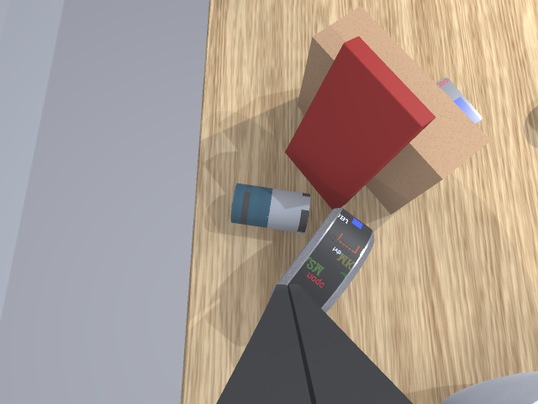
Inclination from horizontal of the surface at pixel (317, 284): 26°
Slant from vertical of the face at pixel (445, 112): 90°
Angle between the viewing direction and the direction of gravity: 16°
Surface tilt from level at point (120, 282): 0°
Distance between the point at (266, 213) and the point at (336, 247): 0.077 m
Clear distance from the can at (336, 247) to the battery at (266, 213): 0.007 m
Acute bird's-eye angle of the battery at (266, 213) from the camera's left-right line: 8°
